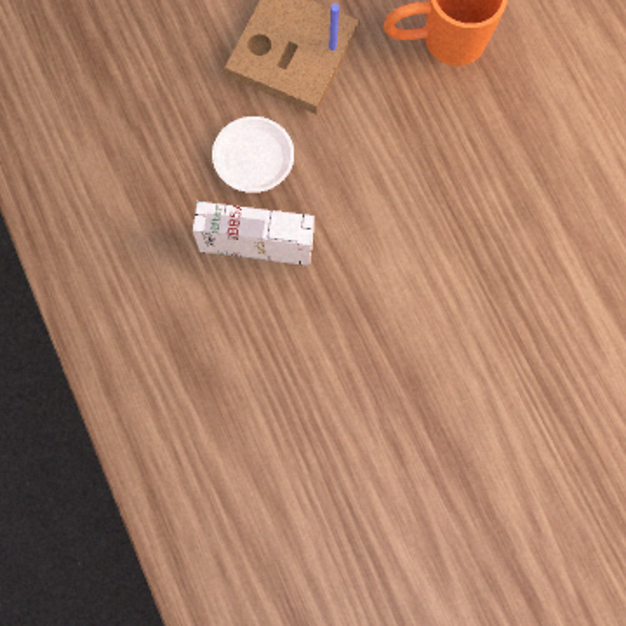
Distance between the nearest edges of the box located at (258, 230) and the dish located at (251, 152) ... 3 cm
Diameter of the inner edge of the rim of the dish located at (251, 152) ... 7 cm
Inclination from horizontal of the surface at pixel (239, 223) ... 0°
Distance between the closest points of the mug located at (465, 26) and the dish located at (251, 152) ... 13 cm
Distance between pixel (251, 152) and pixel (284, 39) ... 11 cm
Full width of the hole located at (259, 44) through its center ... 2 cm
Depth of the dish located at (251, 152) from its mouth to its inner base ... 1 cm
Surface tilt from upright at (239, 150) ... 90°
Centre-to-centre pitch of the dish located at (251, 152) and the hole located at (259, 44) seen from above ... 11 cm
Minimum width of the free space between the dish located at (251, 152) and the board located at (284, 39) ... 3 cm
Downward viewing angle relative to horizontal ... 76°
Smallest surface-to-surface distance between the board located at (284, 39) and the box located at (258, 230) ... 12 cm
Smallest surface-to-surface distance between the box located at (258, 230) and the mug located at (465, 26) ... 20 cm
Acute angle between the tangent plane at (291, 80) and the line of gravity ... 90°
